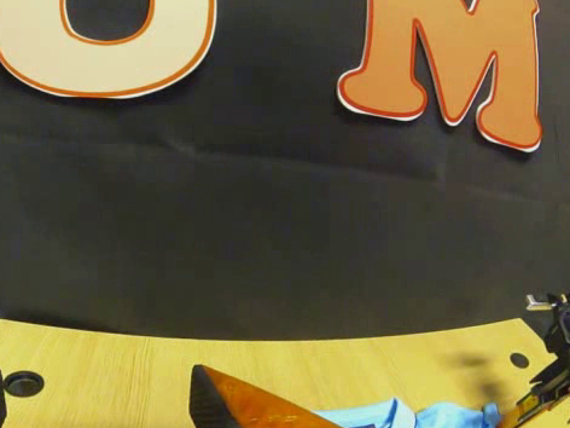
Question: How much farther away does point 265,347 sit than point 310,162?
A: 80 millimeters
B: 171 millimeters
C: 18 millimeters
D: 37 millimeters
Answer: A

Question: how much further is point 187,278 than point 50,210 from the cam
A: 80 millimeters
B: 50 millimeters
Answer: A

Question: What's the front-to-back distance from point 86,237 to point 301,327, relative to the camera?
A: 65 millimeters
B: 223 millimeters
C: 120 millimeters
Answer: C

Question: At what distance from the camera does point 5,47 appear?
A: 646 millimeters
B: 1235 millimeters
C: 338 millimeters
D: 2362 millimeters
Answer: C

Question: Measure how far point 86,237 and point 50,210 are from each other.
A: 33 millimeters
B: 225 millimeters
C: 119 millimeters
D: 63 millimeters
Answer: D

